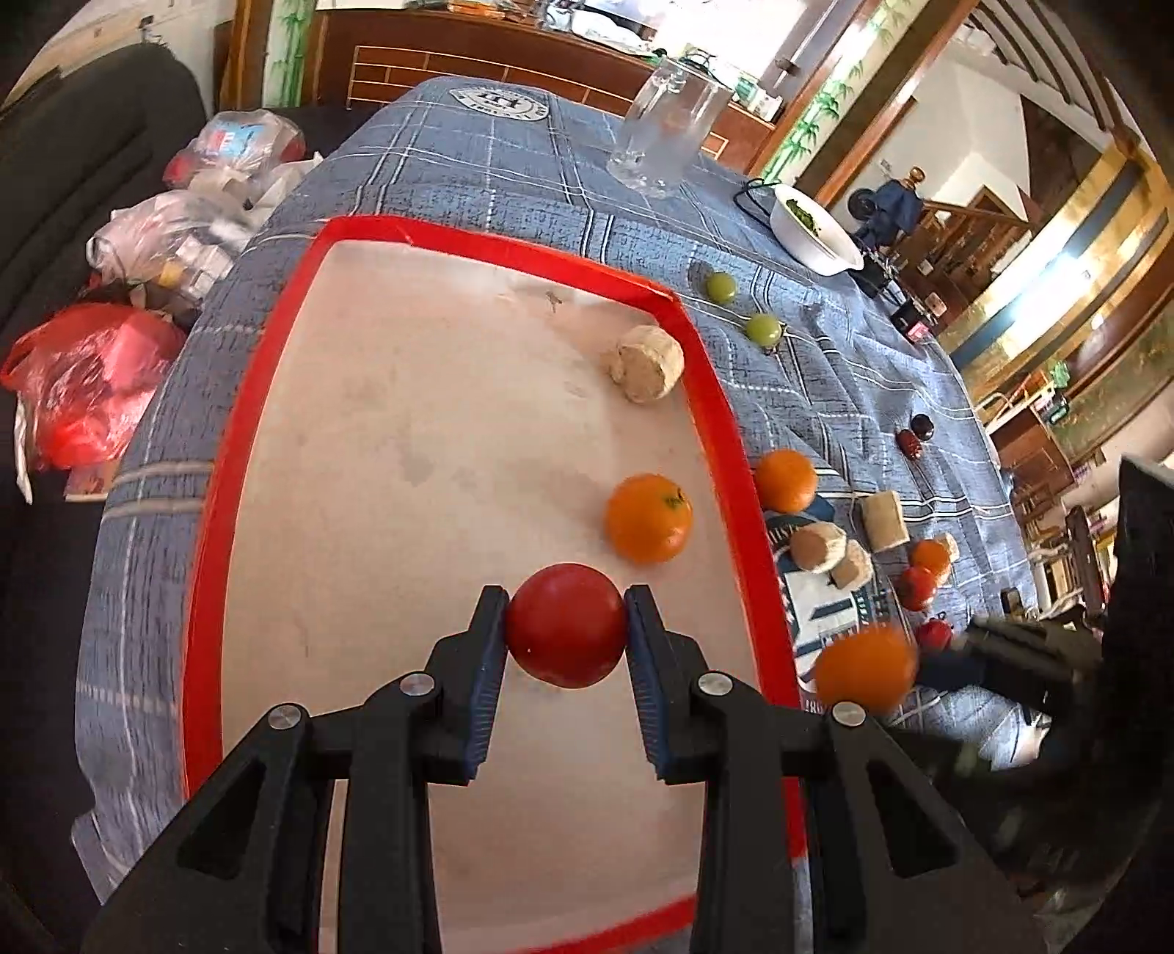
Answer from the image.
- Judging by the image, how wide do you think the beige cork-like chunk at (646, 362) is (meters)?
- 0.035 meters
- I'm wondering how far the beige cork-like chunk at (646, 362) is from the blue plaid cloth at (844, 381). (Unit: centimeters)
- Straight line: 23.1 centimeters.
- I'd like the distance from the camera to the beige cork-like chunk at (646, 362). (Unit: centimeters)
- I'd estimate 20.6 centimeters.
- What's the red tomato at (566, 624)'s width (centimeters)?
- 3.1 centimeters wide.
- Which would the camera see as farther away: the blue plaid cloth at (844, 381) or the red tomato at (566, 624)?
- The blue plaid cloth, it's more distant.
